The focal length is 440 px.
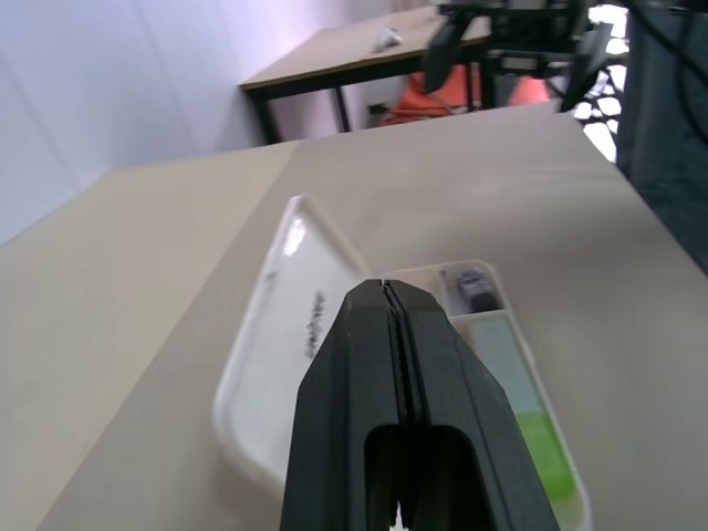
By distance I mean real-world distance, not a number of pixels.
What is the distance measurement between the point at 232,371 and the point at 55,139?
72.2 cm

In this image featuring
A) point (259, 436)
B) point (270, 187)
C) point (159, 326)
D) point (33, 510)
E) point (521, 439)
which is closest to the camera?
point (521, 439)

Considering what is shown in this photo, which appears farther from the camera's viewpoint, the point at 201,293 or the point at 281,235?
the point at 201,293

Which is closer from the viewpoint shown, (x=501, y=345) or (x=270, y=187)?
(x=501, y=345)

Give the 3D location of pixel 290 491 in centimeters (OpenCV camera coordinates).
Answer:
(-0.8, 3.0, 5.8)

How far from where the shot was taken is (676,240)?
32.1 cm

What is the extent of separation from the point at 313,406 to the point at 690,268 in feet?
1.080

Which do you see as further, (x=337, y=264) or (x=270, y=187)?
(x=270, y=187)

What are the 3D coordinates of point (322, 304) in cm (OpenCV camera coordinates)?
(-1.8, 2.2, 25.6)

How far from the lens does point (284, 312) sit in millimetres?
215

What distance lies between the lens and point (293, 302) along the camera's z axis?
0.227 meters

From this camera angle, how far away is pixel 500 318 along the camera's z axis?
0.894ft

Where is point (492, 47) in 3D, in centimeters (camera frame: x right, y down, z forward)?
(9.3, -14.7, 28.8)

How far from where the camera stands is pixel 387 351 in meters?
0.068

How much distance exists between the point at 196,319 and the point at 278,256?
16.6 centimetres

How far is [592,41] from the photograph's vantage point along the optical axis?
0.266 metres

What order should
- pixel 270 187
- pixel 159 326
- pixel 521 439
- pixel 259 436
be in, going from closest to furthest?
pixel 521 439, pixel 259 436, pixel 159 326, pixel 270 187

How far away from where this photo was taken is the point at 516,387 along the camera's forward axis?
0.741ft

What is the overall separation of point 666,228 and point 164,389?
1.292 feet

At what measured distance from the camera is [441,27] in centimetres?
27.4

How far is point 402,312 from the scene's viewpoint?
7.6 cm

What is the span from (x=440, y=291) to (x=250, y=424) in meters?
0.189

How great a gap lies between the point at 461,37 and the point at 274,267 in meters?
0.191
